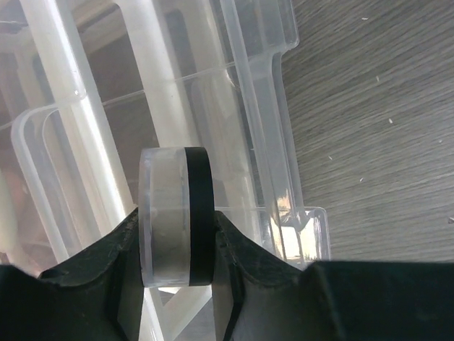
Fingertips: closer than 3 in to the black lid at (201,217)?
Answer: Yes
